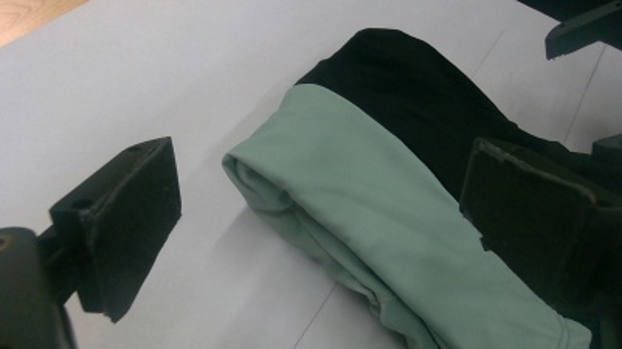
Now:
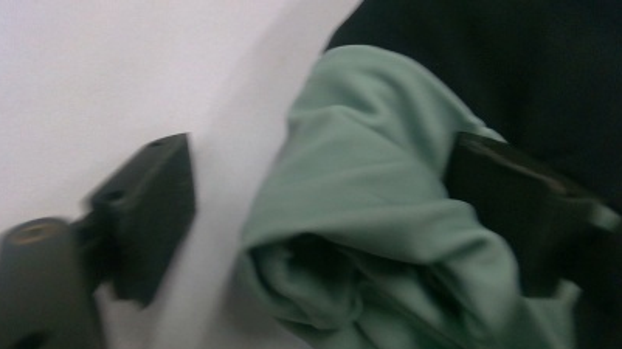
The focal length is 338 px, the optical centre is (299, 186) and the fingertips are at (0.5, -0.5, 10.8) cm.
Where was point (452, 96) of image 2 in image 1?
[369, 118]
